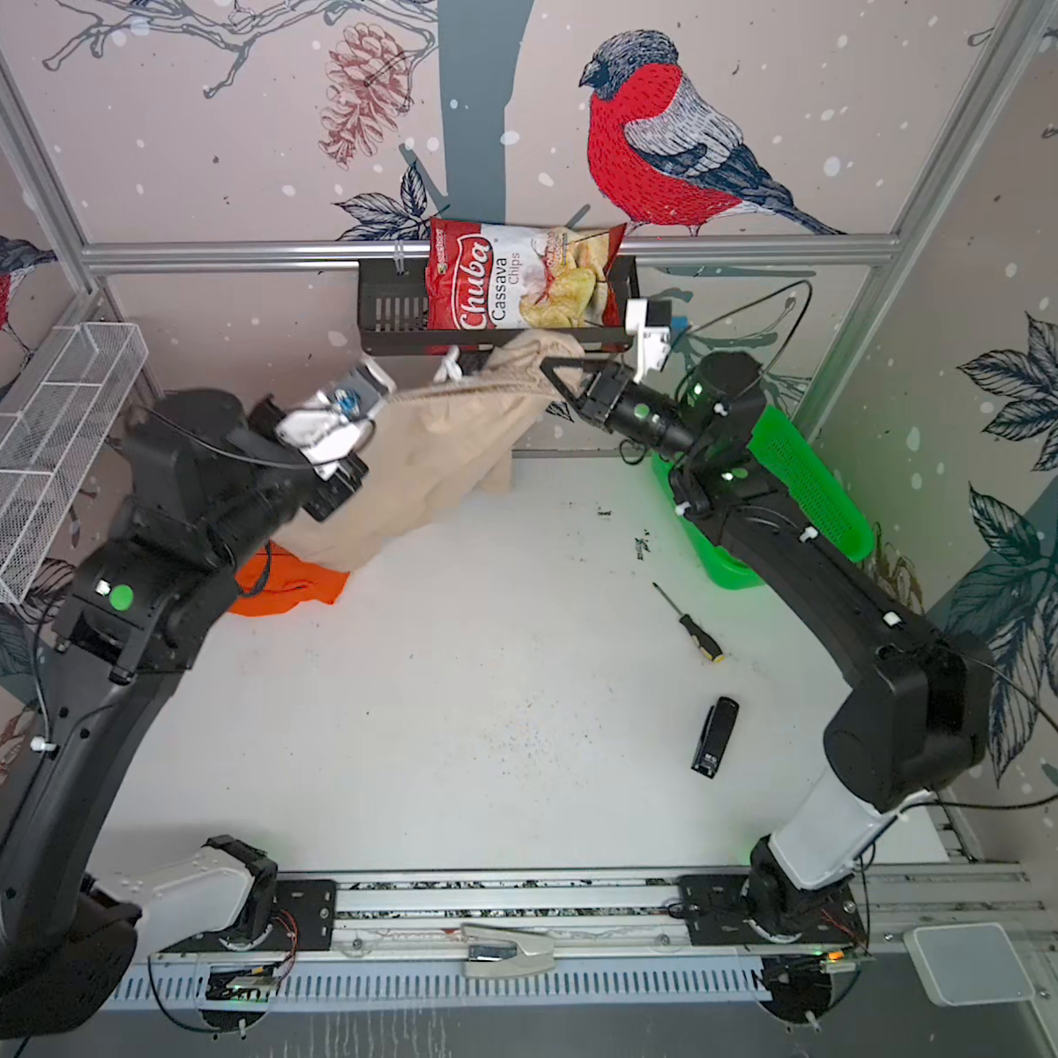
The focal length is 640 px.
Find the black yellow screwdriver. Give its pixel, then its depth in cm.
(706, 646), 95.9 cm
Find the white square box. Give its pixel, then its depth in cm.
(957, 972), 69.4 cm
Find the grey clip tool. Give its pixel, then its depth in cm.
(493, 951), 70.6 cm
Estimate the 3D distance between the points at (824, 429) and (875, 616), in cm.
82.4
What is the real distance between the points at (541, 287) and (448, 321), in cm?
13.7
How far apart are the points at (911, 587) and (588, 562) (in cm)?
47.0
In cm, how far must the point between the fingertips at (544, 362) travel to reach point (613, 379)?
9.8
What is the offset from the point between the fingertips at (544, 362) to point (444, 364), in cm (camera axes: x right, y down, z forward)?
-11.2, 1.7, -6.6
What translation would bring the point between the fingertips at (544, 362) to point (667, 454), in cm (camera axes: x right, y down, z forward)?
12.0, 10.9, -5.7
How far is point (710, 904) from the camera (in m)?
0.747
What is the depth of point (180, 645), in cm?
39.3
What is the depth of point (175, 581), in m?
0.390
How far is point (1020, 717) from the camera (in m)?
0.770
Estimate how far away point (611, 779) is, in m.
0.853
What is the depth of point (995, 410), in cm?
78.6
